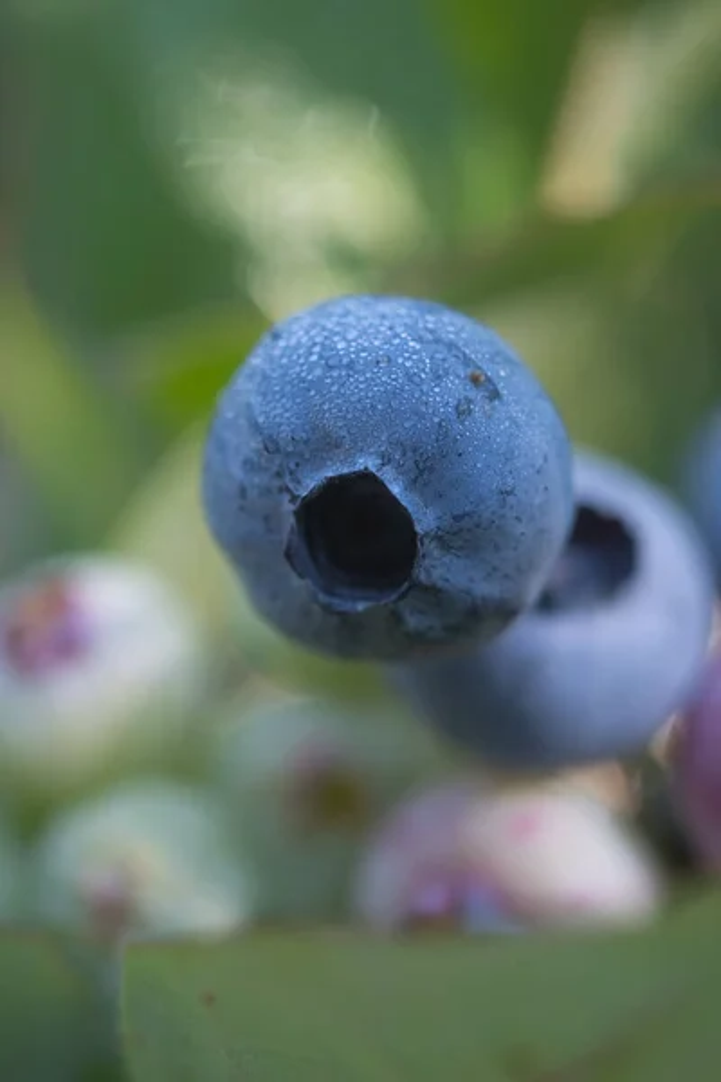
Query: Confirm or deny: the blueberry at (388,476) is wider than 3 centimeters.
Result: nope
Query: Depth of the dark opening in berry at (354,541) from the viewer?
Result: Estimated at 9.5 centimeters.
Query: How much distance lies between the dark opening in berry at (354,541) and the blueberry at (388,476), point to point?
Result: approx 0.5 centimeters
